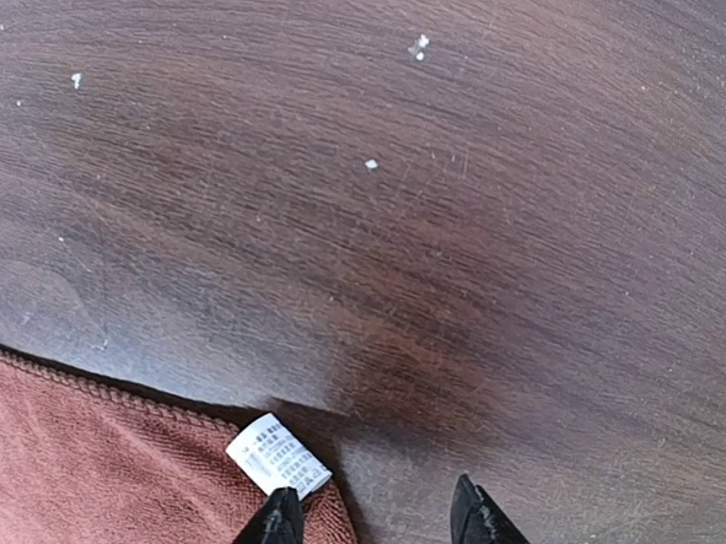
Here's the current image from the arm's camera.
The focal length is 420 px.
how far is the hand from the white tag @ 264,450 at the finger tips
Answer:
0.034 metres
